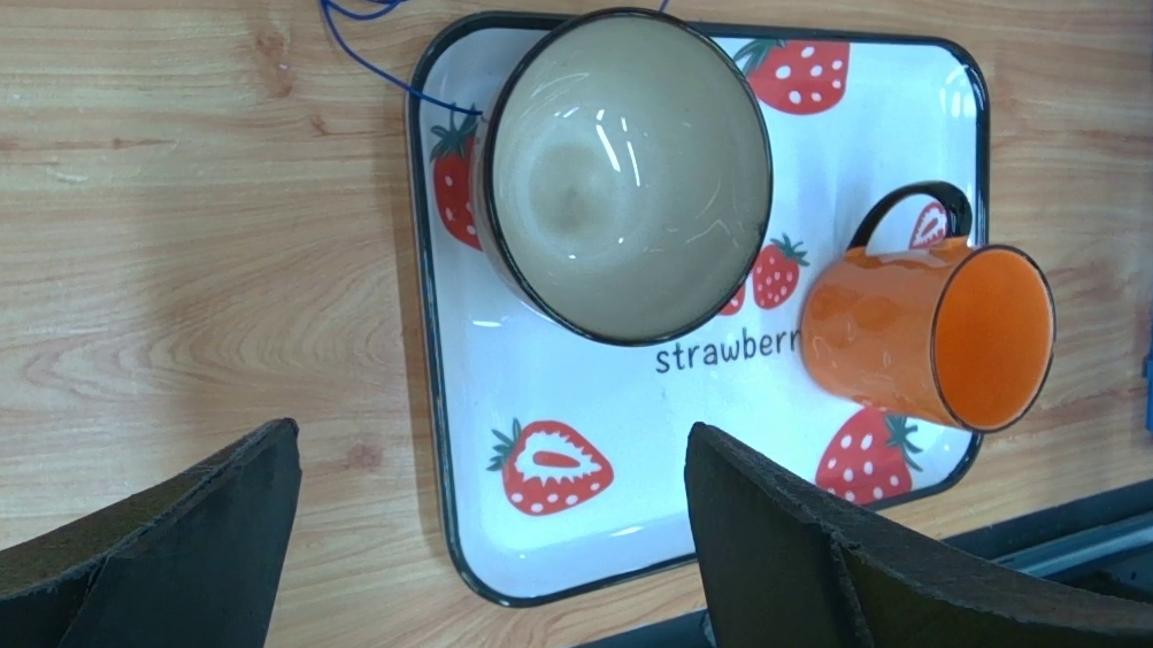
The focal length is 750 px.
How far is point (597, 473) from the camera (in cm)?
37.1
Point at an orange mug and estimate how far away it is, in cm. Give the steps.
Location: (927, 319)
Opposite edges: (874, 406), (1000, 244)
Size in pixels = √((1000 − 874)² + (406 − 244)²) = 205 px
Real size ≈ 9.5 cm
Distance from the camera = focal length × real size ÷ size in pixels = 750 × 9.5 ÷ 205 = 34.8 cm
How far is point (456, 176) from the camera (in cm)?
32.7
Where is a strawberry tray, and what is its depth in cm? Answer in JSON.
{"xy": [569, 411], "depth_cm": 36.2}
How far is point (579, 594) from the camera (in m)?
0.36
